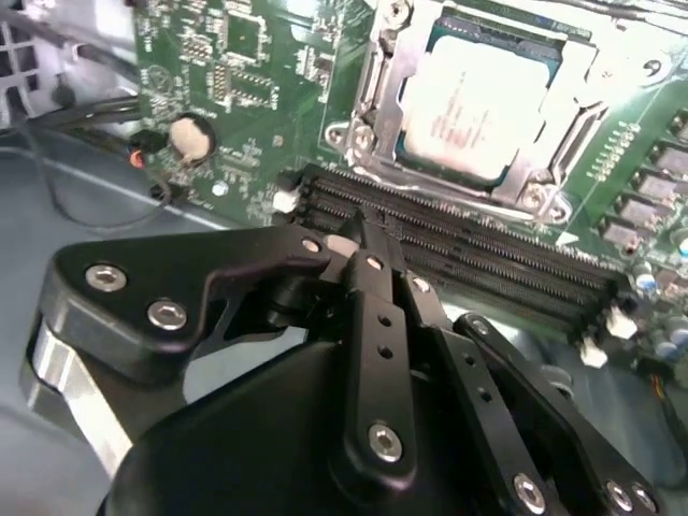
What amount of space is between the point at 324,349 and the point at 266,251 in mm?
28

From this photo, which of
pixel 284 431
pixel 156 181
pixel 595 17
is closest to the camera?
pixel 284 431

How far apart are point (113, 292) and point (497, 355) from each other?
0.090m

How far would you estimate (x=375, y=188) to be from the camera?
185 millimetres

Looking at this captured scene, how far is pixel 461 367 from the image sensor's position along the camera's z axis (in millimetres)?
89

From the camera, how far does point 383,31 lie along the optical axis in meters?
0.145

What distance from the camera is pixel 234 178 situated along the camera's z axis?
207 millimetres

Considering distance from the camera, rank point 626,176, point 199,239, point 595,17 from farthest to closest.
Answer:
point 626,176
point 595,17
point 199,239

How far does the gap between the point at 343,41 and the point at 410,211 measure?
73 millimetres

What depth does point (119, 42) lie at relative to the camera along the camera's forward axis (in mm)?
201

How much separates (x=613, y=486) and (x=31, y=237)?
22.4 cm

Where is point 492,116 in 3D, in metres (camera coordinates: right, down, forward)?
(0.052, -0.048, 0.147)

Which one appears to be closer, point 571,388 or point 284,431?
point 284,431

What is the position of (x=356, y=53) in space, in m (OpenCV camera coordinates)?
(0.005, -0.075, 0.157)

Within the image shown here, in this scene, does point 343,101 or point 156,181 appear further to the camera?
point 156,181

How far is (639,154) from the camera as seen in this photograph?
0.480 ft

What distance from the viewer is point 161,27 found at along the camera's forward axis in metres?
0.174

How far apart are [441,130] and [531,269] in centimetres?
7.4

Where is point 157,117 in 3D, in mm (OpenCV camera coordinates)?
(-87, -66, 201)

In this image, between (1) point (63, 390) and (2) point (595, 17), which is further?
(2) point (595, 17)

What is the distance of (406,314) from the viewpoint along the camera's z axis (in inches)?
4.48

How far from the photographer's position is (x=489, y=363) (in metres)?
0.108

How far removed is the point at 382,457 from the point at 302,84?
0.148 m
